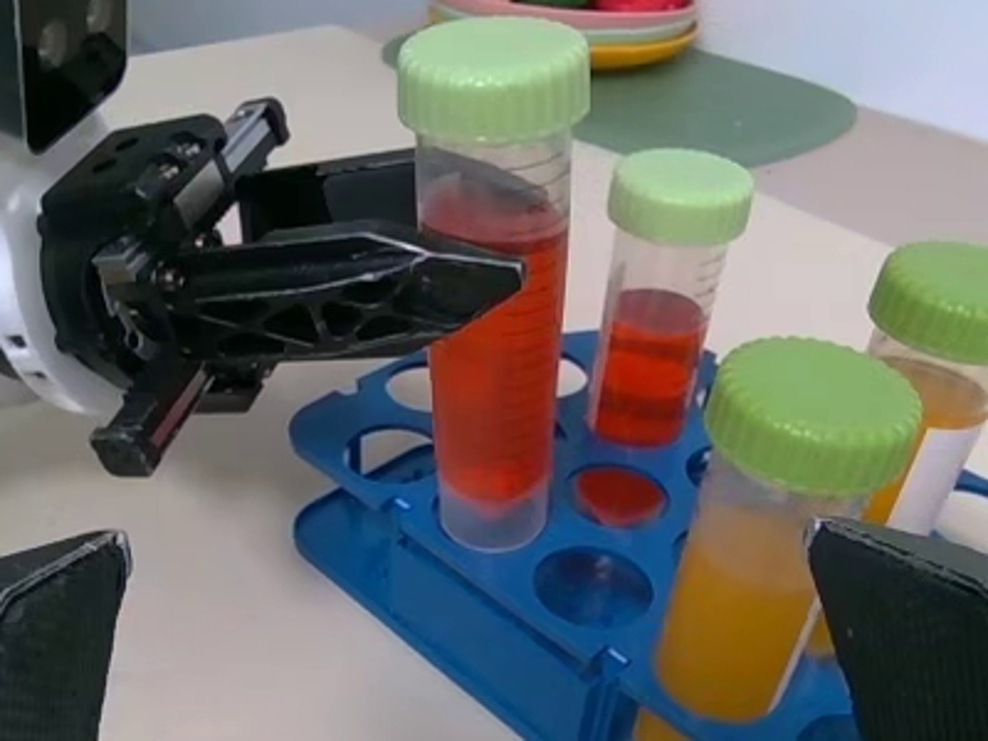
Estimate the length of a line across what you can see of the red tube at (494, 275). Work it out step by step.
Physical size ~ 11.8 cm
Edge pixels: (494, 20), (494, 547)
Apparent size = 547 - 20 = 527 px
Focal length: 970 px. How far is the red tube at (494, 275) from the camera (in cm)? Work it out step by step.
Depth = focal length * physical size / apparent size = 970 * 11.8 / 527 = 21.7 cm
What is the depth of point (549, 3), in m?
0.670
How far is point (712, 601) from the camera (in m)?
0.188
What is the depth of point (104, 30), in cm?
21.2
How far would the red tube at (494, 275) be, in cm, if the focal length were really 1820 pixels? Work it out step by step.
Depth = focal length * physical size / apparent size = 1820 * 11.8 / 527 = 40.8 cm
